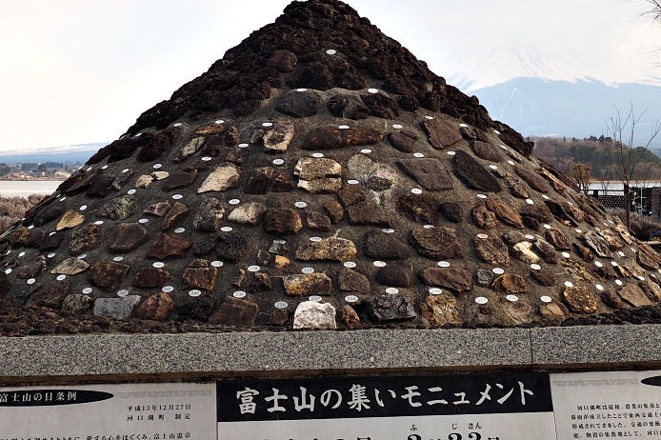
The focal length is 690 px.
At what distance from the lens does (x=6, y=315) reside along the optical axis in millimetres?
3499

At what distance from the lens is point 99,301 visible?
3.69m

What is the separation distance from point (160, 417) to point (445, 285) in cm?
176

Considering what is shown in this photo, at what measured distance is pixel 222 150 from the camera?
4.58 m

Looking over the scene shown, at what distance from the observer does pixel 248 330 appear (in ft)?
11.1

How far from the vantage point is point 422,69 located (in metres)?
5.63

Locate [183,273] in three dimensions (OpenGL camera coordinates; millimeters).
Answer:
(-819, -299, -3788)

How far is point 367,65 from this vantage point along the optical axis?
17.4 ft

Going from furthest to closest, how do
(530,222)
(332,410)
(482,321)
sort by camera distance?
(530,222) → (482,321) → (332,410)

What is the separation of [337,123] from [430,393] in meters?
2.32

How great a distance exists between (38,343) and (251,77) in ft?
9.45

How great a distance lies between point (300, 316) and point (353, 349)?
701 millimetres

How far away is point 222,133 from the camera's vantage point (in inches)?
186

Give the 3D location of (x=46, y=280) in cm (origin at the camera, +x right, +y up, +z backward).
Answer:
(-167, -35, -396)

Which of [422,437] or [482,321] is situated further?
[482,321]

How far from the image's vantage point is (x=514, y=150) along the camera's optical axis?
18.1 feet

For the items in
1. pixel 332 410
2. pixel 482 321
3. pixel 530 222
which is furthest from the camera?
pixel 530 222

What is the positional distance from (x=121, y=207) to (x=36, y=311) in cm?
98

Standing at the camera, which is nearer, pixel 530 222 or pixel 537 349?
pixel 537 349

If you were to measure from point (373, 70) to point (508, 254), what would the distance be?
6.27ft

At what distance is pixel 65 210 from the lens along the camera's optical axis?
15.3 feet

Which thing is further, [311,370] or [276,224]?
[276,224]

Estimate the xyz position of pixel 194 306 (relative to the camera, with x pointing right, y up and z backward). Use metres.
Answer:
(-0.71, -0.45, -3.58)
